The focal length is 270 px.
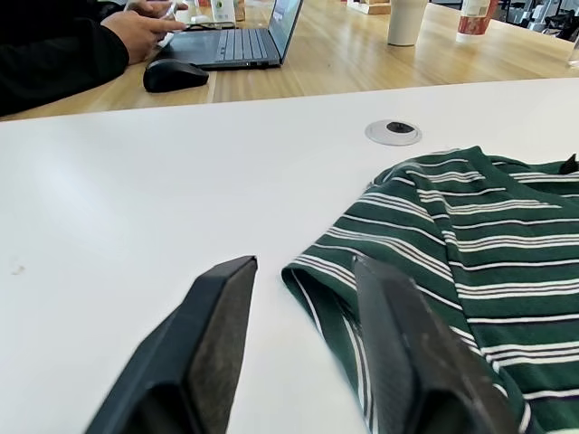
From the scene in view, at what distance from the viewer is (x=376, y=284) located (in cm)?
7.5

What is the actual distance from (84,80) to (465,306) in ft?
1.87

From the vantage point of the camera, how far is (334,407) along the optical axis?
12.4cm

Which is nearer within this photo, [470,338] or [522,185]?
[470,338]

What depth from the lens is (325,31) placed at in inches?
25.99

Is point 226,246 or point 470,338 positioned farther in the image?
point 226,246

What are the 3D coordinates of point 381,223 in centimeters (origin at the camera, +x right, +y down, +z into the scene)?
(5.9, -0.8, 19.1)

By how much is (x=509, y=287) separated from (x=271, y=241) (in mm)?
146

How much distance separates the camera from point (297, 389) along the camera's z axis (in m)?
0.13

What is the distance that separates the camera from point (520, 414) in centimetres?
11.5

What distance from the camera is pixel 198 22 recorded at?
0.72 m

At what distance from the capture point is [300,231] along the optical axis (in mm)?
197

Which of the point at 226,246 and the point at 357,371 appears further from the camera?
the point at 226,246

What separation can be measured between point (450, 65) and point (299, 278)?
1.650ft

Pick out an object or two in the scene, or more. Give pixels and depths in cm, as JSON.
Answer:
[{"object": "laptop", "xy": [240, 41], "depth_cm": 54.9}]

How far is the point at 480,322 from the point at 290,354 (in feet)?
0.33

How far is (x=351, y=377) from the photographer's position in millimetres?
131

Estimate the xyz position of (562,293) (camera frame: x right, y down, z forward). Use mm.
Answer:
(150, 32, 153)
